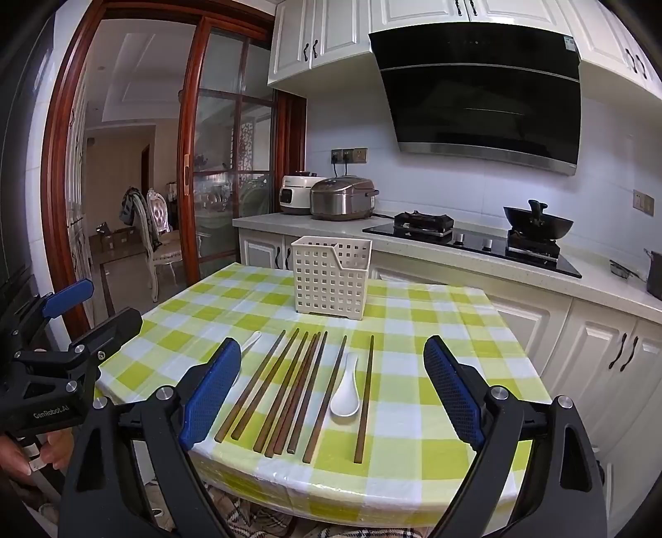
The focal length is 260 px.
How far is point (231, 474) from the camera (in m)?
0.202
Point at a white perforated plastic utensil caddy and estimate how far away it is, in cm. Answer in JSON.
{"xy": [332, 267], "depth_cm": 47.7}
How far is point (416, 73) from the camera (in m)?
0.797
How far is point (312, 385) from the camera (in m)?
0.327
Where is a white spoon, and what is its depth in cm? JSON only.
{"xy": [346, 402], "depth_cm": 28.8}
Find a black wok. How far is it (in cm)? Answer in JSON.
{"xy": [538, 226], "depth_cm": 63.1}
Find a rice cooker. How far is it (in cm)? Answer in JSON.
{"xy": [295, 191], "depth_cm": 133.1}
